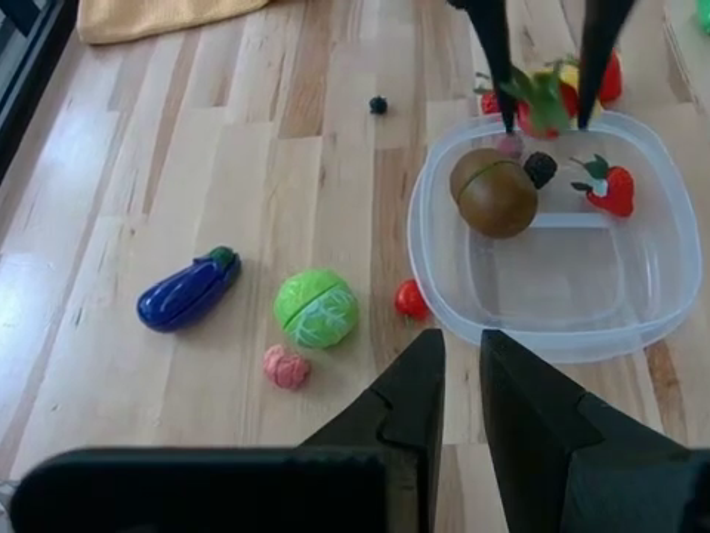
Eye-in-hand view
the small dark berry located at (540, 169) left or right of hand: Right
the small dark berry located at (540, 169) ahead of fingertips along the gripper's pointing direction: 25 cm
